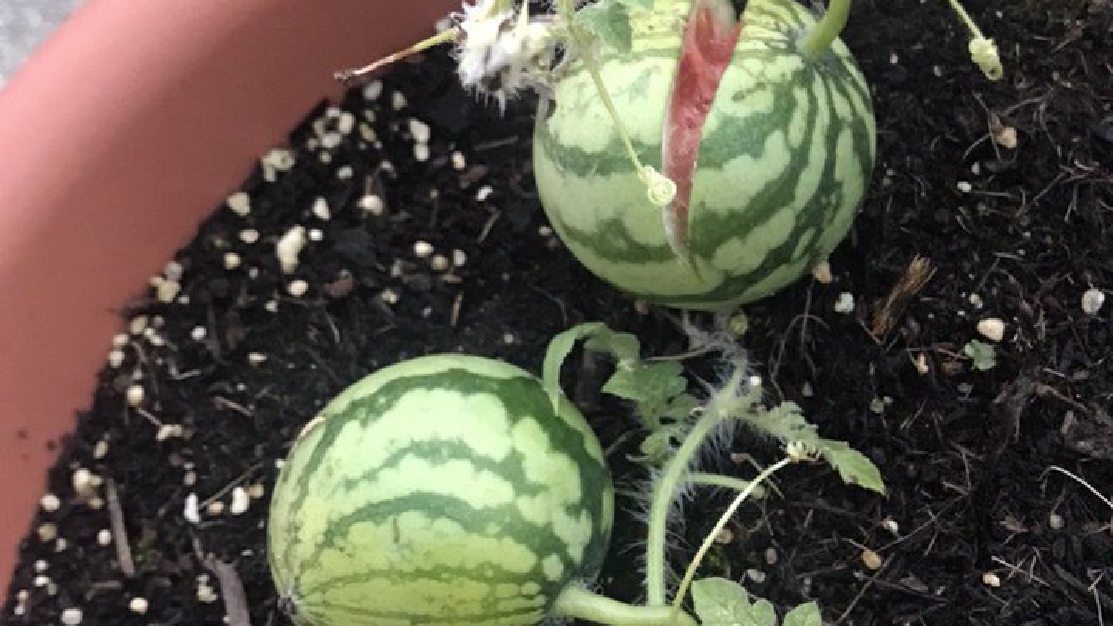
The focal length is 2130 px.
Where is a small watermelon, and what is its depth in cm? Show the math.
Location: (436, 520)
Edge pixels: (288, 612), (588, 427)
Size in the image = √((588 − 288)² + (612 − 427)²) = 352 px
Actual size ≈ 7.8 cm
Distance from the camera = focal length × actual size ÷ size in the image = 2130 × 7.8 ÷ 352 = 47.2 cm
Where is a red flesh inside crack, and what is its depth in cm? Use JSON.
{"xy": [694, 101], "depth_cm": 46.1}
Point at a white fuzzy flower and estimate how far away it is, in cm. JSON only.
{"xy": [501, 45], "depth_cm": 41.7}
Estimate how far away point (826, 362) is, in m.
0.530
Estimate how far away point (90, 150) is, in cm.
51.7
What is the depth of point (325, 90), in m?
0.556
